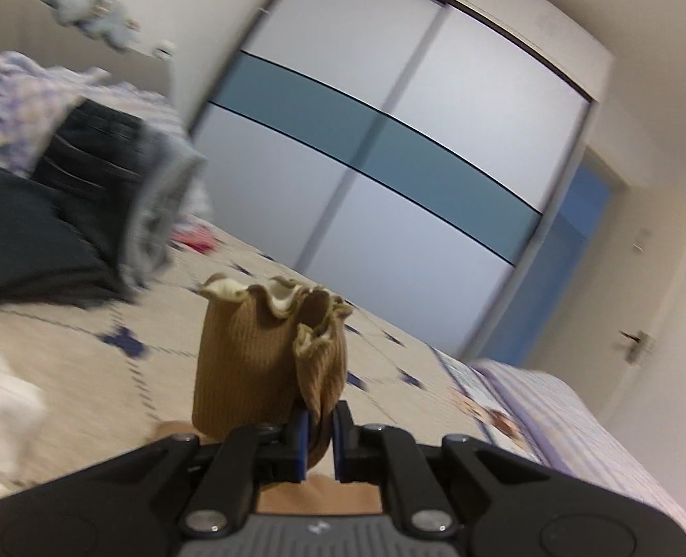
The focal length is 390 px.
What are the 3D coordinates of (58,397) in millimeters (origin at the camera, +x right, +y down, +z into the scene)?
(-244, 97, 252)

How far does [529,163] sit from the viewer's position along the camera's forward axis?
5.373 ft

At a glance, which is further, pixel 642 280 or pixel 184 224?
pixel 642 280

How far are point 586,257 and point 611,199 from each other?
518 millimetres

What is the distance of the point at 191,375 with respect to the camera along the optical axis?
0.412m

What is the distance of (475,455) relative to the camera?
81mm

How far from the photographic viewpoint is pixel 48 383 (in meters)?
0.258

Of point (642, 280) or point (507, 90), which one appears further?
point (642, 280)

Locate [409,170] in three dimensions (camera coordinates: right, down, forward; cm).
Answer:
(29.7, -48.4, 165.2)

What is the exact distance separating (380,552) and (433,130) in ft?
5.835

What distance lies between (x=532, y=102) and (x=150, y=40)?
1671 mm

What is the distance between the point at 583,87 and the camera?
1556mm

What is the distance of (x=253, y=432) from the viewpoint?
9.4cm

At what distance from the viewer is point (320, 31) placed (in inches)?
61.77

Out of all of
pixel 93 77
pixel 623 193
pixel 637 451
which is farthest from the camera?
pixel 623 193

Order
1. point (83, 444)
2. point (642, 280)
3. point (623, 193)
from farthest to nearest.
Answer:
point (623, 193)
point (642, 280)
point (83, 444)

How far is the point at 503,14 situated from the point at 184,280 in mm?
1969

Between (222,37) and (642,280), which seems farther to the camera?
(642,280)

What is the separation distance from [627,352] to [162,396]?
2.215 meters

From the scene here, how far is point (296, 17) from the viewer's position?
5.107 ft

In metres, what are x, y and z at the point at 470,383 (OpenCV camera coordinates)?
(0.388, 0.306, 1.083)

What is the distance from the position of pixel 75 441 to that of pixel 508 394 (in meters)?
1.171

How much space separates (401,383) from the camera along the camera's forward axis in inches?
30.47
